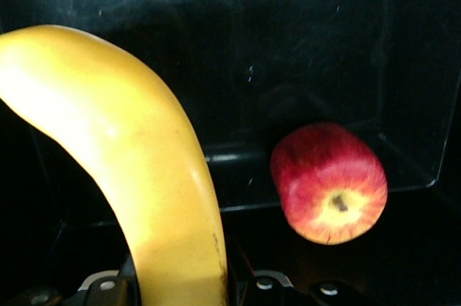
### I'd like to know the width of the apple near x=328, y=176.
0.062 meters

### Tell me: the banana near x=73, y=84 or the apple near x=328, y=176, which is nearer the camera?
the banana

